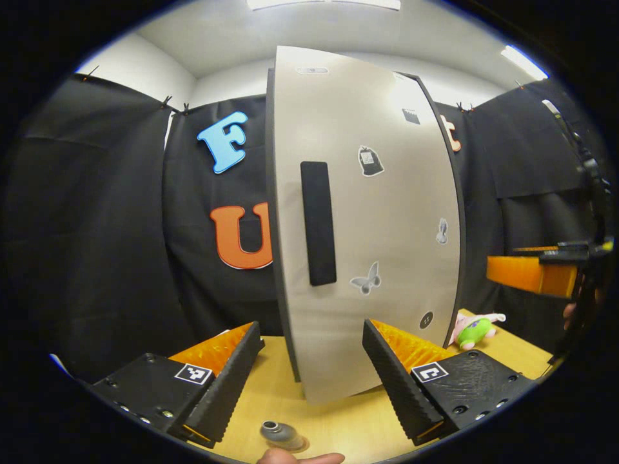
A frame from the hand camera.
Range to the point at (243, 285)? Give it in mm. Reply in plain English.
The picture puts the point at (243, 285) at a depth of 771 millimetres.
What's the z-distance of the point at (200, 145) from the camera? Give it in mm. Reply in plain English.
From the lens, the point at (200, 145) is about 789 millimetres away.
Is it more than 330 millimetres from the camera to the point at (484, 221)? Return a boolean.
true
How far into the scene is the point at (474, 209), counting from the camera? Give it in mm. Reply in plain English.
The camera sees the point at (474, 209) at a depth of 784 millimetres.
